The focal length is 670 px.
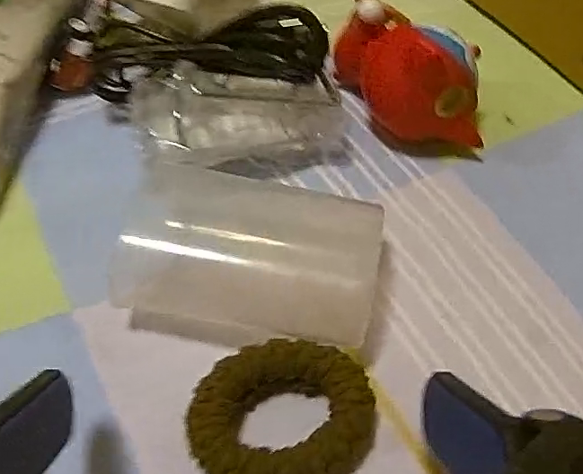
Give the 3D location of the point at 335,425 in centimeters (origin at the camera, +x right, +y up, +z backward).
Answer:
(1.2, -4.9, -16.8)

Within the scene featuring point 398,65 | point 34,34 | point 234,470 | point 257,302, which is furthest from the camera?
point 34,34

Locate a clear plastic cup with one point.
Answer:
[246, 261]

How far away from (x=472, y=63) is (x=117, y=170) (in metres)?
0.138

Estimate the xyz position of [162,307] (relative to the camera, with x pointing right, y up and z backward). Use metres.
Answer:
(-0.038, -0.021, -0.192)

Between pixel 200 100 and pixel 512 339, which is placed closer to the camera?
pixel 512 339

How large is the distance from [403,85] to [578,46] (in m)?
0.106

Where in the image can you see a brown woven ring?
(283, 431)

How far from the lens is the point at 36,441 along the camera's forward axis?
0.385 ft

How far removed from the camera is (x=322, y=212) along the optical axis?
7.98 inches

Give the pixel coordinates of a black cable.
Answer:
(232, 39)

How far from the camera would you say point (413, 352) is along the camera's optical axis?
0.642 ft

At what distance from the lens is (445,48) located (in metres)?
0.227

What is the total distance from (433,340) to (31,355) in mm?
121

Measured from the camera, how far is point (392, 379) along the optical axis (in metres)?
0.189

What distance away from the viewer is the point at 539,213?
0.234 meters

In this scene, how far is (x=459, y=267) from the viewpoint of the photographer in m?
0.218

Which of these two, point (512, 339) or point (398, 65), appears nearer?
point (512, 339)

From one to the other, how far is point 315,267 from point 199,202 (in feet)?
0.135

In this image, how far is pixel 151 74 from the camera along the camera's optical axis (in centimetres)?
24.0
